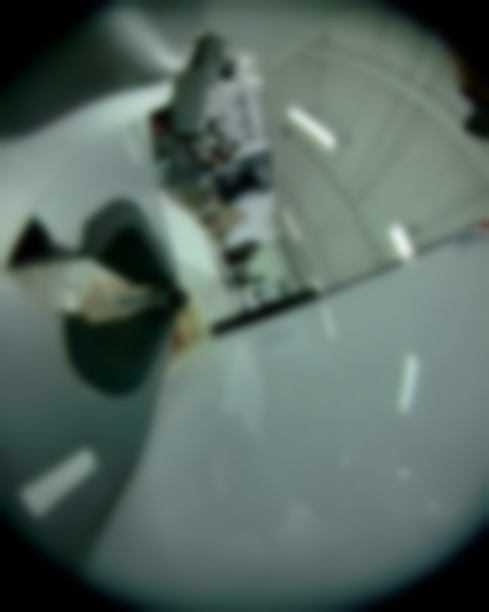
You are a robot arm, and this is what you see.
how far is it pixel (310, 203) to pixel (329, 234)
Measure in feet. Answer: 3.0
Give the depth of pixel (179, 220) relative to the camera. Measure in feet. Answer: 4.2
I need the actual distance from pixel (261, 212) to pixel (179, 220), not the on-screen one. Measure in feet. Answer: 12.4
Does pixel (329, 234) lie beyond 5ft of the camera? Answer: yes
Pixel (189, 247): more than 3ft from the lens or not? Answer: yes
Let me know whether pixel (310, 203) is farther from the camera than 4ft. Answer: yes
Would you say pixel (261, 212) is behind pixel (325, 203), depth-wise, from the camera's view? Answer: yes
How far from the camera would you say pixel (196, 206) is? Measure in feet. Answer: 12.9
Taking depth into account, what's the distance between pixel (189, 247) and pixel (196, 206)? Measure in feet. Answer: 12.5
